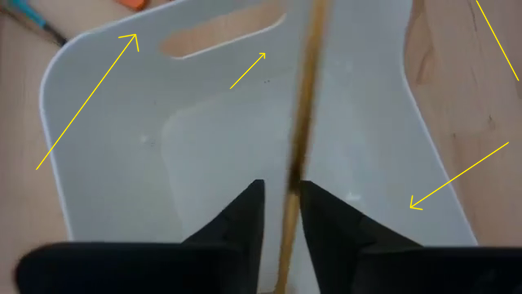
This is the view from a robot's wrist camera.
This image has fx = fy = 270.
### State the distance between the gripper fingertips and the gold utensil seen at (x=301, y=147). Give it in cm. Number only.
6.3

